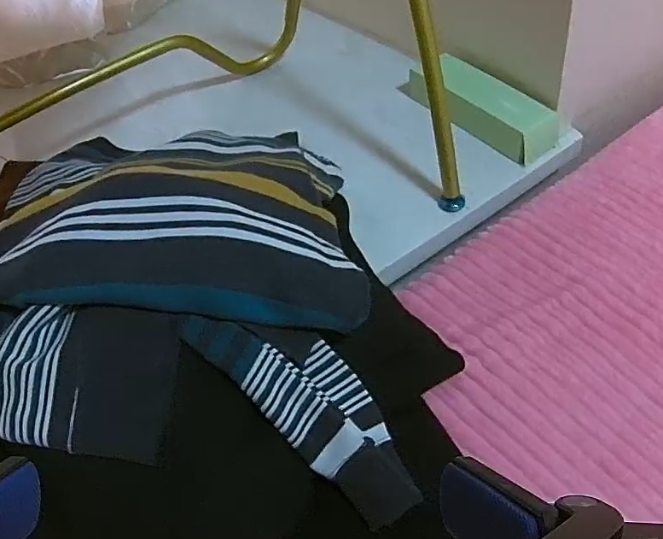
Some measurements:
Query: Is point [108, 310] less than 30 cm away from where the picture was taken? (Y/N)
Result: N
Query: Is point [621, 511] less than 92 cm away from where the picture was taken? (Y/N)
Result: Y
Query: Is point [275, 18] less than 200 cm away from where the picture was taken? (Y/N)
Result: Y
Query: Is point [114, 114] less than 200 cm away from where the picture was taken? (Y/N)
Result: Y
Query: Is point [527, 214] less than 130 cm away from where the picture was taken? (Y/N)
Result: Y
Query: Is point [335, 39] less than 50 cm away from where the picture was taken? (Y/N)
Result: N
